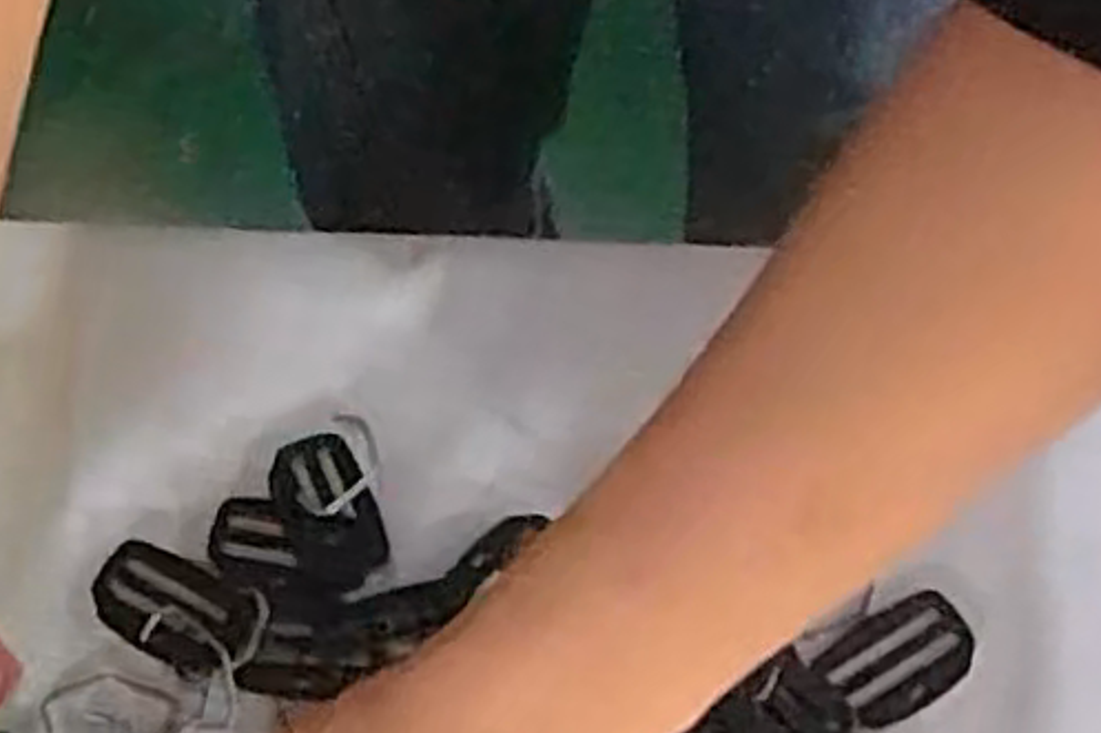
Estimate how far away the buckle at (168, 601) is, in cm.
39.9
